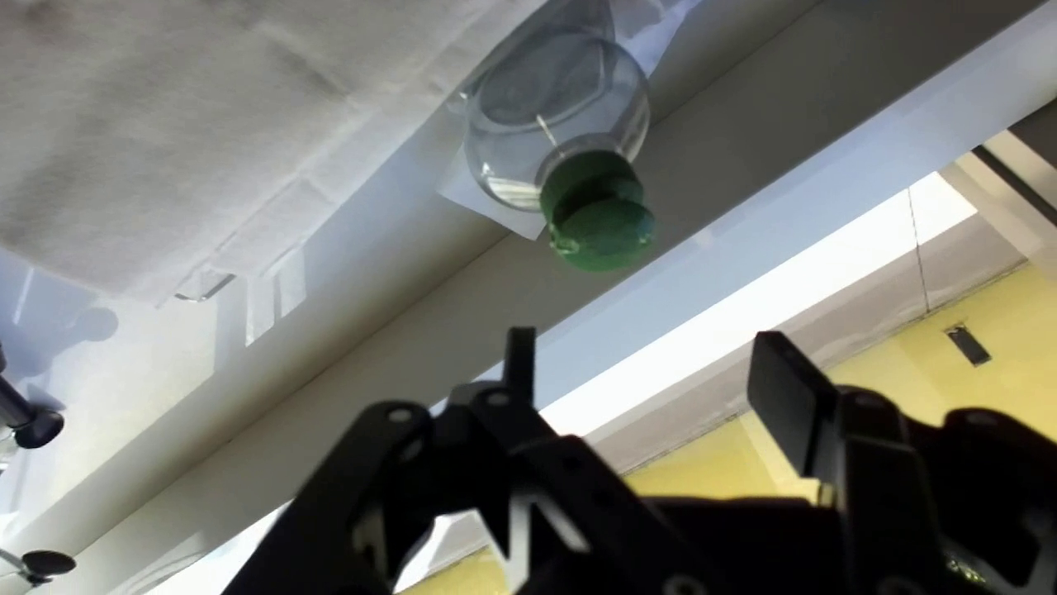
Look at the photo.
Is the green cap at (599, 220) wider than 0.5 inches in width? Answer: Yes
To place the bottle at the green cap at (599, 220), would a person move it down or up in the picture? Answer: Down
